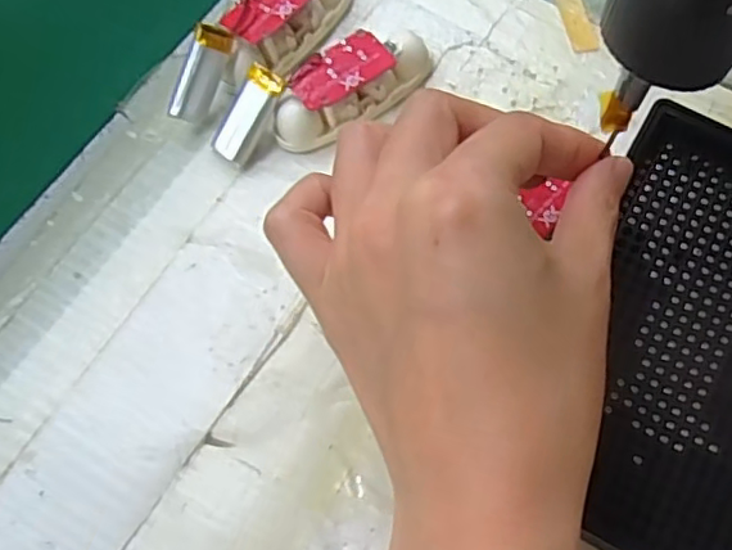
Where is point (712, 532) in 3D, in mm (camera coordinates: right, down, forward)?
(100, 75, 196)

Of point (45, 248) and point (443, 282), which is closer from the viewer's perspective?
point (443, 282)

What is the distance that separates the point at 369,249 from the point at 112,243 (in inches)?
5.02

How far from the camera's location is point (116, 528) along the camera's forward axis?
0.23m

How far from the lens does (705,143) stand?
0.743 feet

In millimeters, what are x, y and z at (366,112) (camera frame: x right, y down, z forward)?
(1, -60, 266)

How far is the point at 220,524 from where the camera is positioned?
0.740 feet

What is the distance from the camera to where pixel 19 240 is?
0.27 m

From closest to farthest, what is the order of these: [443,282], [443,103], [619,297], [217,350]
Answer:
1. [443,282]
2. [443,103]
3. [619,297]
4. [217,350]

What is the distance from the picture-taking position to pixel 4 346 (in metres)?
0.25

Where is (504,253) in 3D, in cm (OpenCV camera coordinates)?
(3.0, -0.5, 15.3)

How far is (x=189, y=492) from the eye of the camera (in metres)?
0.23

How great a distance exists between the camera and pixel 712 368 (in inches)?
8.31

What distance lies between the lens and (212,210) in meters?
0.26

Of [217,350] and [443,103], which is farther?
[217,350]

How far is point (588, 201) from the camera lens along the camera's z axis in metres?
0.19

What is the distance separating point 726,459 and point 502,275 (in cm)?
10.8

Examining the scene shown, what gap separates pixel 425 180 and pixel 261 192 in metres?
0.12

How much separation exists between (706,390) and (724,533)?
0.04 meters

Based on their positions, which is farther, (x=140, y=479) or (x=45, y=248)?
(x=45, y=248)

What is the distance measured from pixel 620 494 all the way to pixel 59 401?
176mm

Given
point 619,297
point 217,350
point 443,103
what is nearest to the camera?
point 443,103

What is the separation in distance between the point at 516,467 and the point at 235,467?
0.11 meters
